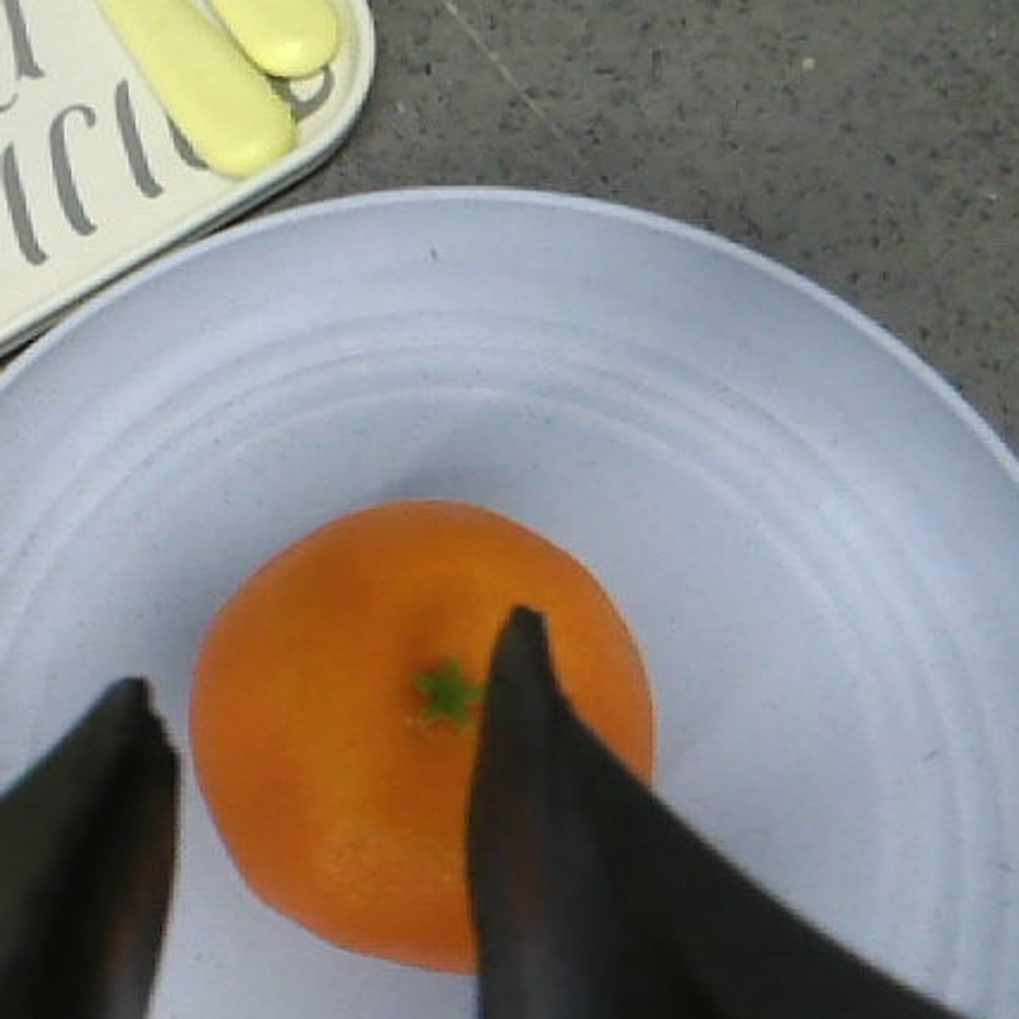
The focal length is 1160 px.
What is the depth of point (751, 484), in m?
0.230
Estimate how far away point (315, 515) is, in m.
0.235
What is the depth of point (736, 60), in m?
0.266
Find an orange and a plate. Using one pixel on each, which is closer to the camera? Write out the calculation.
Orange: at (339, 670), depth ≈ 16.9 cm
Plate: at (863, 610), depth ≈ 22.2 cm
Compare the depths: 16.9 < 22.2
Answer: orange
